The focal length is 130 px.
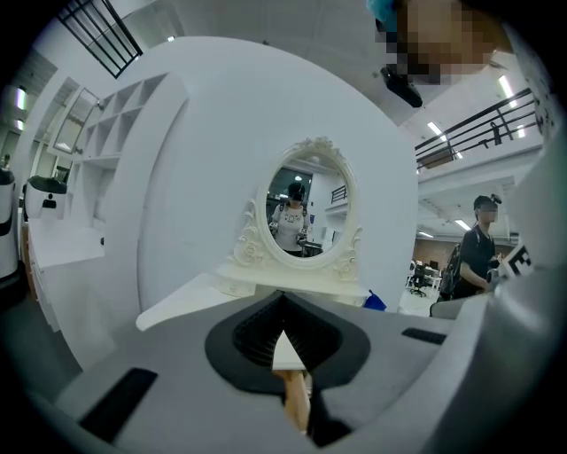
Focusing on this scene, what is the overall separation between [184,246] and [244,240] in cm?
34.6

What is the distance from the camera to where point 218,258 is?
2.098 ft

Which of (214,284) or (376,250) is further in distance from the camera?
(376,250)

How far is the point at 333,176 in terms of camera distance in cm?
69.1

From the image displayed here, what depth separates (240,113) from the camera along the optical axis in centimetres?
64.9

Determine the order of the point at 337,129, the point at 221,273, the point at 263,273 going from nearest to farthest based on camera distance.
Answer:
the point at 221,273, the point at 263,273, the point at 337,129

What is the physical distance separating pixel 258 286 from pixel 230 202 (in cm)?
42.4

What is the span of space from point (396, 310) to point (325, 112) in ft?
4.90

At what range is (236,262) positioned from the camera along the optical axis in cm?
61.8

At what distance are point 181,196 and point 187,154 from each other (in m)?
0.25

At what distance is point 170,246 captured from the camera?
62.1cm

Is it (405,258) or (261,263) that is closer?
(261,263)

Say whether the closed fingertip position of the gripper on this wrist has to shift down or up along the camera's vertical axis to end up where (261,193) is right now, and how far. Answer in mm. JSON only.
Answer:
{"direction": "up", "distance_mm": 218}

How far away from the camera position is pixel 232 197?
64.7 centimetres

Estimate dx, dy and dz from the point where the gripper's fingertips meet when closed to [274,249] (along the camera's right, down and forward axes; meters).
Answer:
(-0.047, 0.052, 0.524)

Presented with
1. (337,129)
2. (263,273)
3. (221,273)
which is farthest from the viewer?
(337,129)

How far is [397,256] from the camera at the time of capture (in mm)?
728

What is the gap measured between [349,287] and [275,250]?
430mm

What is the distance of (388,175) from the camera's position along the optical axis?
2.373 feet

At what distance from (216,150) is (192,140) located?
194 mm

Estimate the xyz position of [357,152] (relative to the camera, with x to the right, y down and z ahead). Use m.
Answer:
(0.461, -0.459, 0.699)

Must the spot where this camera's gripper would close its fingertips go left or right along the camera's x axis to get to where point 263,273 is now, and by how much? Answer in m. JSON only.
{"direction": "left", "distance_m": 0.095}

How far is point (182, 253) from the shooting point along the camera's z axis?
24.66 inches

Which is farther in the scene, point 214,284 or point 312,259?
point 312,259

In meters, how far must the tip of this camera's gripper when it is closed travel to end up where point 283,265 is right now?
0.54

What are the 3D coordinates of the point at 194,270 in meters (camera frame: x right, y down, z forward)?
(-0.473, 0.229, 0.630)

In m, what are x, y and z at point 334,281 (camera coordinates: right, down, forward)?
(0.275, 0.284, 0.653)
